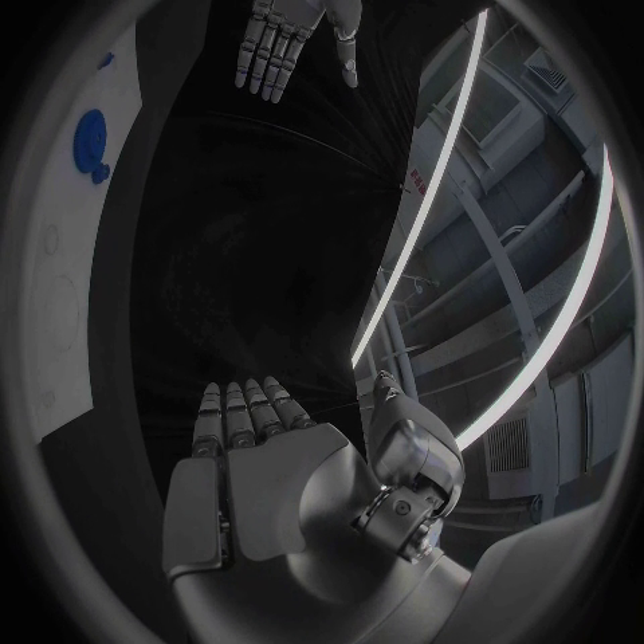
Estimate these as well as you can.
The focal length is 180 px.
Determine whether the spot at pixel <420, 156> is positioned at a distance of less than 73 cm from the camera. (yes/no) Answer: No
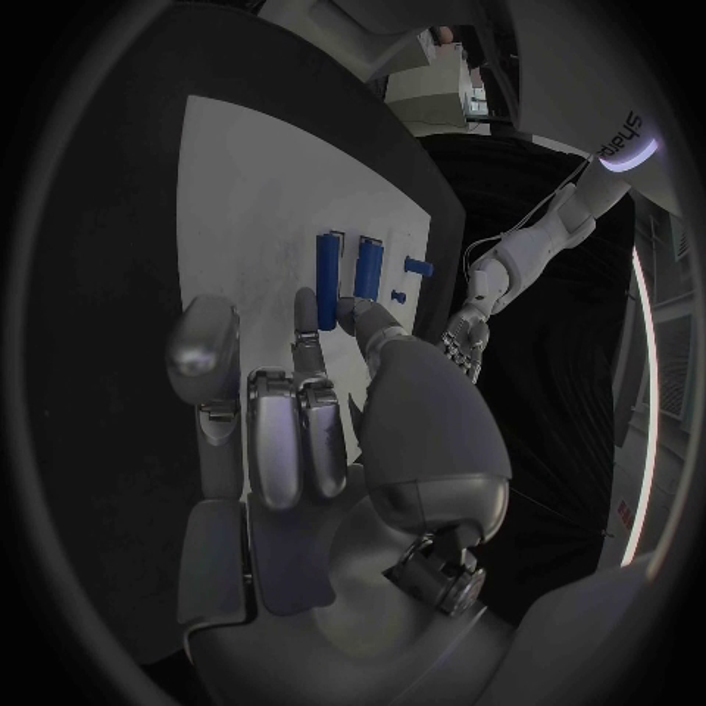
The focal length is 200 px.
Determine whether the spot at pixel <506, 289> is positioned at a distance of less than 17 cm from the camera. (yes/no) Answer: No
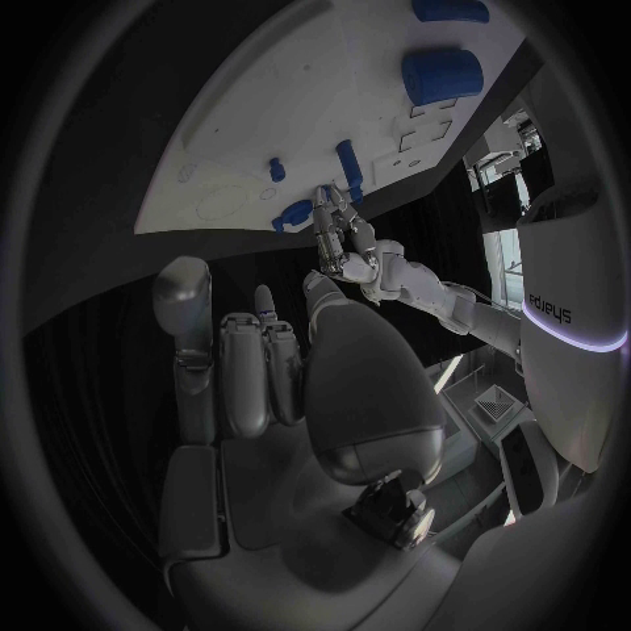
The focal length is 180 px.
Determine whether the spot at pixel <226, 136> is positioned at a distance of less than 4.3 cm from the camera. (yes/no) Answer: No
